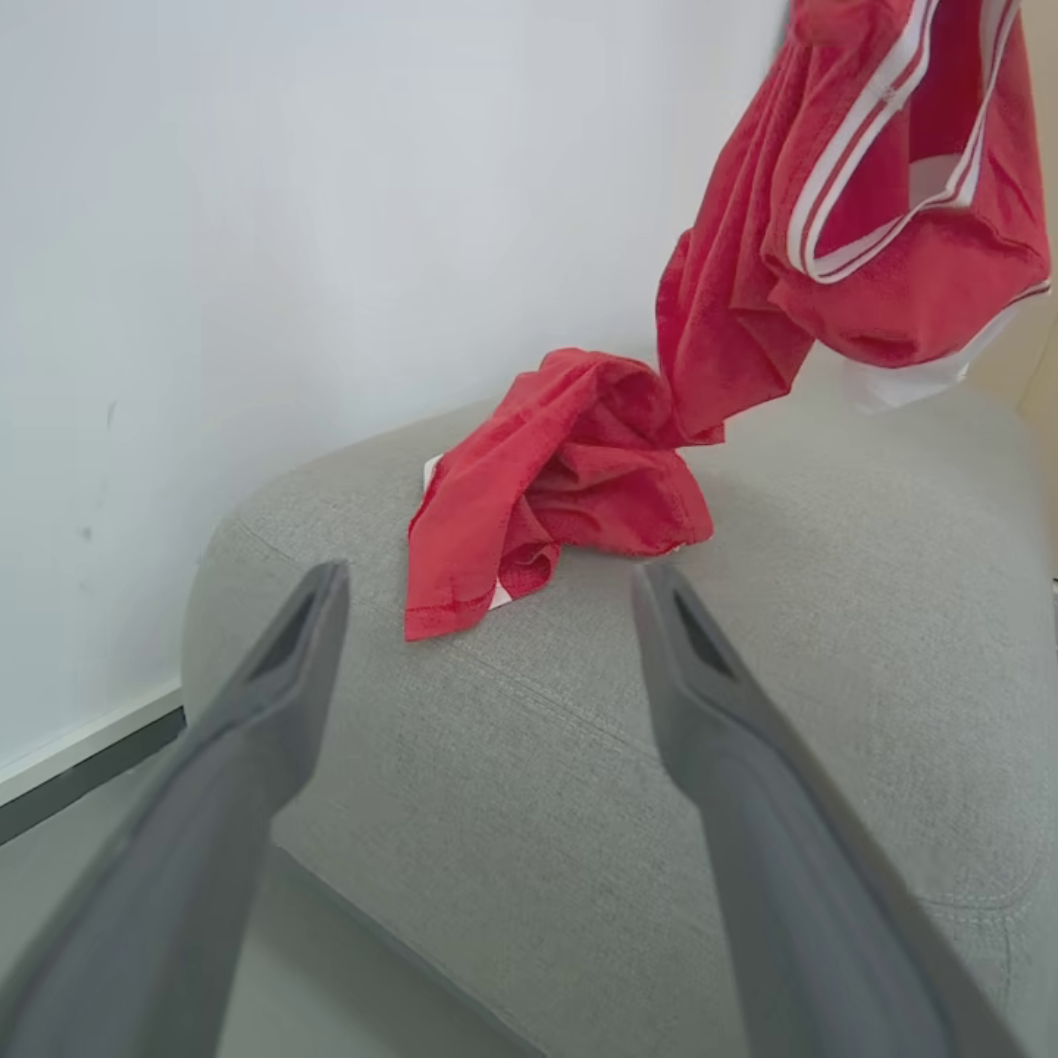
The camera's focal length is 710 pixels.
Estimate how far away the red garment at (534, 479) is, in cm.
43.7
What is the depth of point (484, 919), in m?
0.40
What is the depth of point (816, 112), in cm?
29.8
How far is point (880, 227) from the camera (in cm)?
30.6
